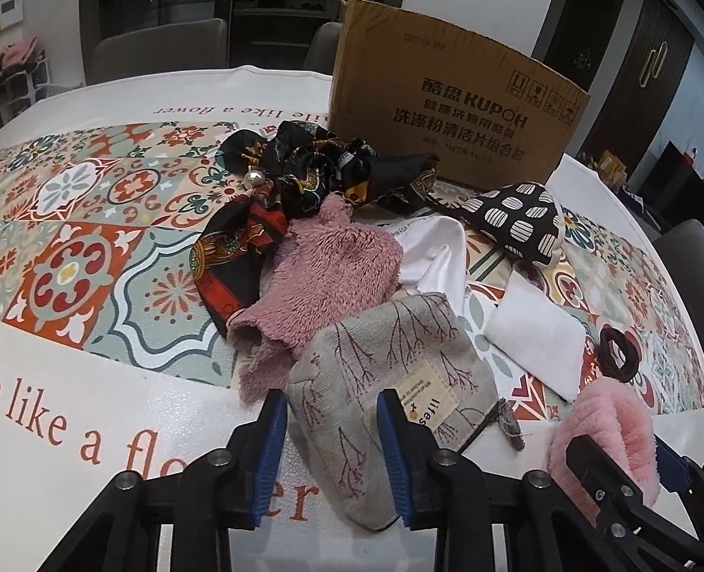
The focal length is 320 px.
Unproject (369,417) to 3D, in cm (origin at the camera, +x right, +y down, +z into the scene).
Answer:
(0.8, 5.2, 12.0)

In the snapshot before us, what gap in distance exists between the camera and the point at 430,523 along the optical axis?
6.0 cm

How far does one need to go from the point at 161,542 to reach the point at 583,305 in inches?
13.26

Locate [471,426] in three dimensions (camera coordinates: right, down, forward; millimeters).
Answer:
(59, 66, 136)

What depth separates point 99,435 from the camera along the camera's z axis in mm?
103

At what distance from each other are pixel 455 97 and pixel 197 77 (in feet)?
1.565

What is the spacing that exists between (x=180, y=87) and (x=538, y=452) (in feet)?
2.067

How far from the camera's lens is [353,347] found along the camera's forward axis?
0.420 feet

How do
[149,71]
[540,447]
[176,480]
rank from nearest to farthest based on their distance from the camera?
[176,480] → [540,447] → [149,71]

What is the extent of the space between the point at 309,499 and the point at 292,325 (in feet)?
0.246

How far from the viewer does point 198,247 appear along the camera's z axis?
0.163 m

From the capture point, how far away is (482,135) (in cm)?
25.1

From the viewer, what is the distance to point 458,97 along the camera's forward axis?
0.736 ft

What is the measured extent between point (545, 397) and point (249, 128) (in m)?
0.359

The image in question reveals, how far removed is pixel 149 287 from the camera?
159mm

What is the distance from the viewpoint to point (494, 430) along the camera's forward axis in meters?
0.147

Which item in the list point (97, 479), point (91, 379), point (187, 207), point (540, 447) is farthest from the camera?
point (187, 207)

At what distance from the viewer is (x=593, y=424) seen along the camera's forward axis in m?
0.111

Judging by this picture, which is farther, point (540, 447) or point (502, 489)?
point (540, 447)

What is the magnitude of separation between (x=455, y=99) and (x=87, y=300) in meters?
0.305

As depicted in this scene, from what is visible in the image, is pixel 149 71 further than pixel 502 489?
Yes

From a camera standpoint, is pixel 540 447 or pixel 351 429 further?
pixel 540 447

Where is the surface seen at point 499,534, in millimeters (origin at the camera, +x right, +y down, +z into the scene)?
(77, 120, 111)
